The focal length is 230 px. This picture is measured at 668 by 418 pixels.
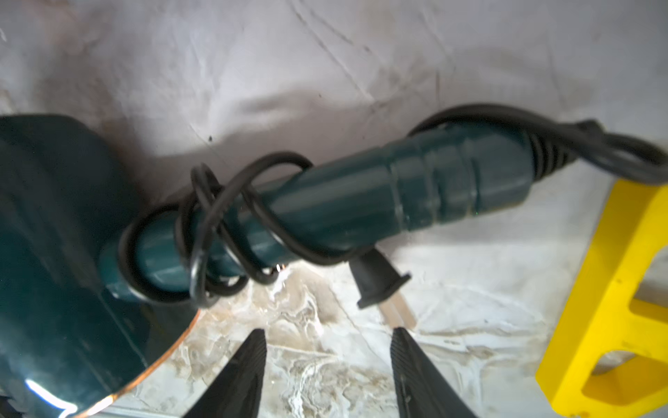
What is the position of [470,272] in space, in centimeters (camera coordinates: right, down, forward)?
(7.4, 3.2, 12.3)

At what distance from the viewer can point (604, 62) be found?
0.272ft

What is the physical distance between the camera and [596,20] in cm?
7.9

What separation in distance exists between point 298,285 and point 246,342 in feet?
0.207

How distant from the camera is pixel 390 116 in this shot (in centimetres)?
10.1

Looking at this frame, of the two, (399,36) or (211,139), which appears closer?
(399,36)

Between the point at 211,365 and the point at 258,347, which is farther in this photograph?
the point at 211,365

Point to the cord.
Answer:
(213,215)

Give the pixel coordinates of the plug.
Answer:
(376, 279)

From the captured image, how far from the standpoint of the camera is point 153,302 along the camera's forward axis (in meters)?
0.088

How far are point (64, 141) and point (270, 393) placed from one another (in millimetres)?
205

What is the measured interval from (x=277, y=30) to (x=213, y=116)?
0.157 feet

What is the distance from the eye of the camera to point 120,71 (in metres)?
0.114

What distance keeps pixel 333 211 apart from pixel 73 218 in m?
0.105

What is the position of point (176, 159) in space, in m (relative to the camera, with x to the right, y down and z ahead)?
(-0.083, -0.024, 0.127)

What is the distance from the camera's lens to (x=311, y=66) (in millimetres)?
99

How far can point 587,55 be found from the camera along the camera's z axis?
0.083 m

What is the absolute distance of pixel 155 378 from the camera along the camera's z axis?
0.217m

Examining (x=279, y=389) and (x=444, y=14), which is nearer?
(x=444, y=14)
